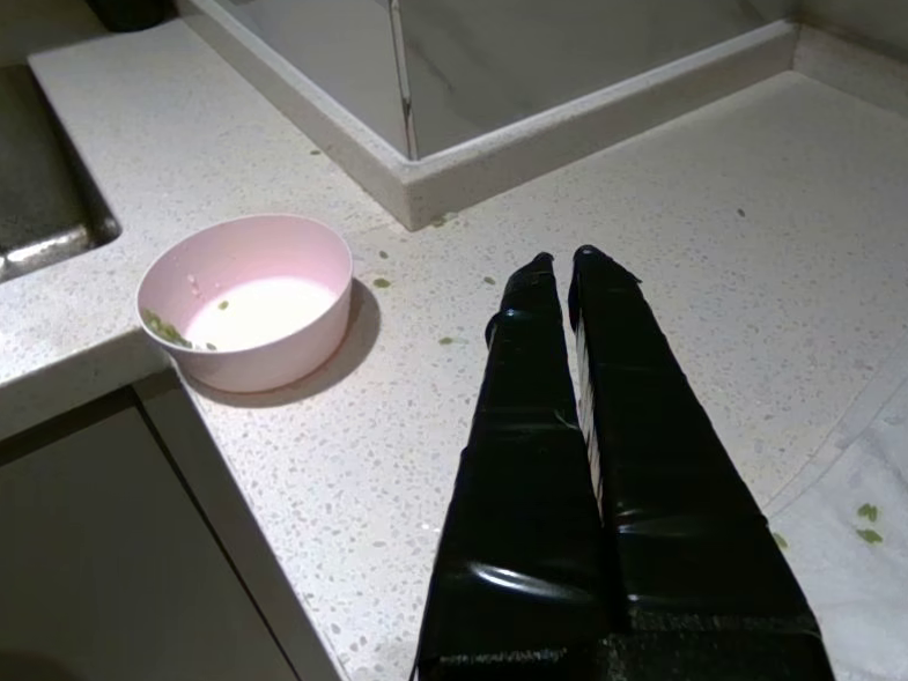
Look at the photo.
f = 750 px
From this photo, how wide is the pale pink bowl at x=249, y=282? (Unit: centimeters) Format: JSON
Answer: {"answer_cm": 12.2}
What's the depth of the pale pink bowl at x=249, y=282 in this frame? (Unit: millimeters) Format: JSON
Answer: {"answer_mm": 481}
